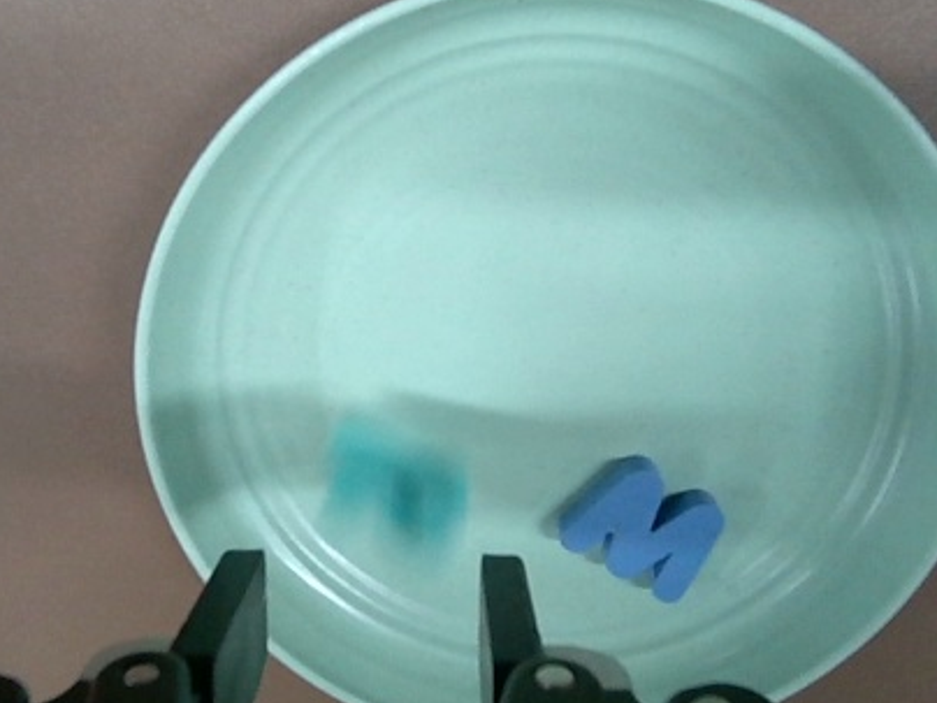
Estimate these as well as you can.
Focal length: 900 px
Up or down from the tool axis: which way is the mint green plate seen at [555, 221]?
To aim directly at the mint green plate seen at [555, 221], the end effector must shift, in its own frame, up.
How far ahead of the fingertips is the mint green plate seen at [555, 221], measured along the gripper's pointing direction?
The axial distance from the jaws to the mint green plate seen at [555, 221] is 62 mm.
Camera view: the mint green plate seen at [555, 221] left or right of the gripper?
The lateral correction needed for the mint green plate seen at [555, 221] is to the right.
